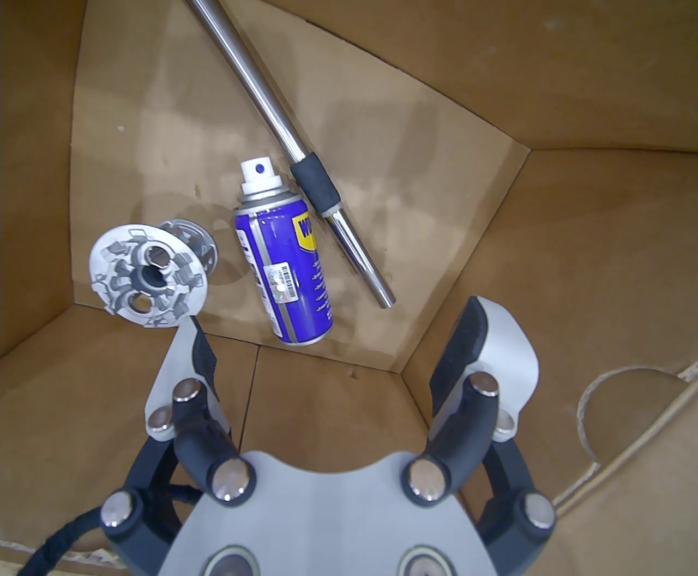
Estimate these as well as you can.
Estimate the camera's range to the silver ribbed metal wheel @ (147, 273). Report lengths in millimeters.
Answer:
Approximately 137 mm
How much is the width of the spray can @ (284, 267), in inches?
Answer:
Approximately 1.7 in
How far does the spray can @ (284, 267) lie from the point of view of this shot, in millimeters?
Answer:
Approximately 161 mm
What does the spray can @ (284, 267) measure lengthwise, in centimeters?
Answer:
Approximately 12.2 cm
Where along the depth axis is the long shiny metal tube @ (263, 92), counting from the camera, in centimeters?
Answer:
Approximately 14.1 cm
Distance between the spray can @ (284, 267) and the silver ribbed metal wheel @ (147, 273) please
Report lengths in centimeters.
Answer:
Approximately 7.3 cm
